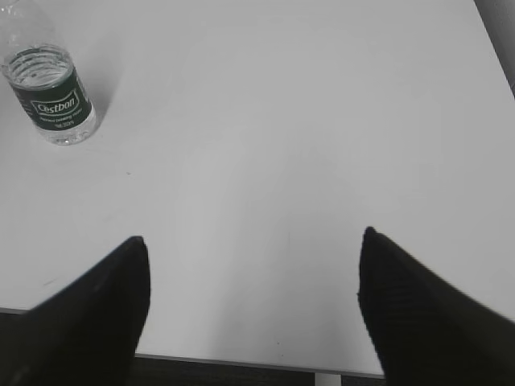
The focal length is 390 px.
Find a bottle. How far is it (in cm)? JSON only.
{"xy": [52, 96], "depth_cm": 36.0}
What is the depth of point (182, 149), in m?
0.417
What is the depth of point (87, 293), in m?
0.086
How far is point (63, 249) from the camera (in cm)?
34.9
